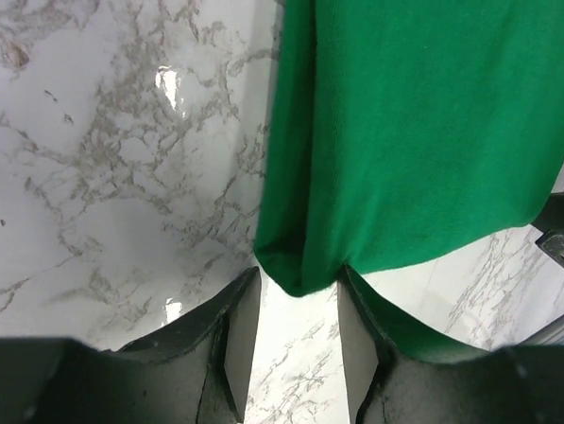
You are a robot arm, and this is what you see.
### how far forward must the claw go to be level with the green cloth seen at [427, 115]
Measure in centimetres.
4.7

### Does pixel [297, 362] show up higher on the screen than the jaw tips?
No

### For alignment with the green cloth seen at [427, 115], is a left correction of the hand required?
No

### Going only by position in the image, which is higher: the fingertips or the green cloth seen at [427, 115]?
The green cloth seen at [427, 115]

